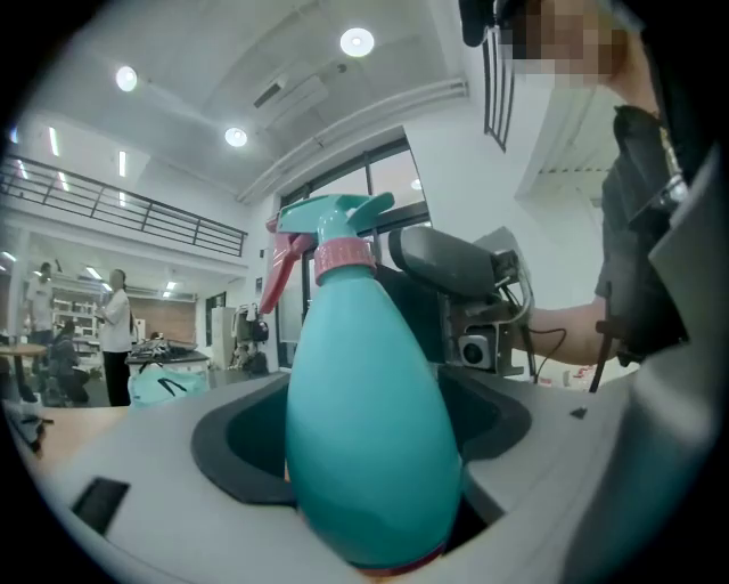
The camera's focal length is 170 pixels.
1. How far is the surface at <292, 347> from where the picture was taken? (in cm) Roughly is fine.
259 cm
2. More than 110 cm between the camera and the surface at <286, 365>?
yes
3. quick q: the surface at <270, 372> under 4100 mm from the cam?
yes
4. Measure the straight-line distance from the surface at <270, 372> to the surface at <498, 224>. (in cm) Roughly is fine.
351 cm
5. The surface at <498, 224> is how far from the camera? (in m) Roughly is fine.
0.86 m
